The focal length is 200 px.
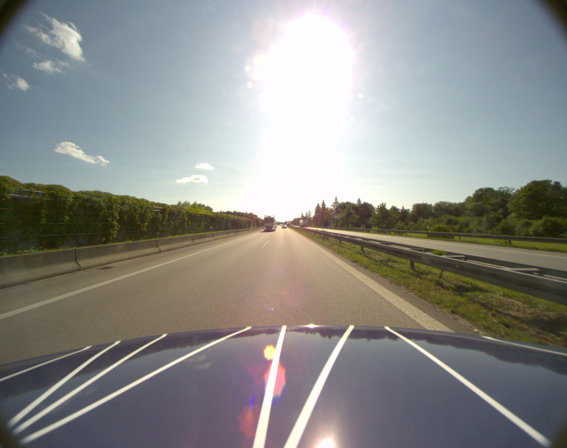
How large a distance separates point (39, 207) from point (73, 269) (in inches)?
117

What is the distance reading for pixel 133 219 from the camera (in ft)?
42.1

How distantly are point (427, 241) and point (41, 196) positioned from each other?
82.7 ft

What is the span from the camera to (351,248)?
1197 centimetres

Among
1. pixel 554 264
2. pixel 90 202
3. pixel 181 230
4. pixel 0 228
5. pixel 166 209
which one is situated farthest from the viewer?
pixel 181 230

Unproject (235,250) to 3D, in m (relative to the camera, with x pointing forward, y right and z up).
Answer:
(13.52, -3.34, -1.63)

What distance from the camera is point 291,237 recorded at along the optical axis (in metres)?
23.8

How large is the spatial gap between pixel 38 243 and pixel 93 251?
2066 millimetres

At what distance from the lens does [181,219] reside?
61.4 ft

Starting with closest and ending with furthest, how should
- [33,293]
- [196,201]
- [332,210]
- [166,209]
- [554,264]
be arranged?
[33,293] < [554,264] < [166,209] < [196,201] < [332,210]

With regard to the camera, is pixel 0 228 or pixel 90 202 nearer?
pixel 0 228

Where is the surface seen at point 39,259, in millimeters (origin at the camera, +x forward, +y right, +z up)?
(6560, -8083, -1107)

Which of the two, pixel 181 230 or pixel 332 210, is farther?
pixel 332 210

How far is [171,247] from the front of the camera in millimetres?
13952

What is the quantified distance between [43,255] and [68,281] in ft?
7.97

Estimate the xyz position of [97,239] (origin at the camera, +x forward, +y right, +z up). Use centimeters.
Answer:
(1069, -1005, -72)

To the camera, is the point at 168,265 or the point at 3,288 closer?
the point at 3,288

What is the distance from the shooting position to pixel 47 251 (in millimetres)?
8422

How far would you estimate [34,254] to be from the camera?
7512 mm

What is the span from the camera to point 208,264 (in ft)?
28.7

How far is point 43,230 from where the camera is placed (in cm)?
823

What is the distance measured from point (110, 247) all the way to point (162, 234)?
6956 millimetres

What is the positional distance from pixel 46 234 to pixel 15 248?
1011mm
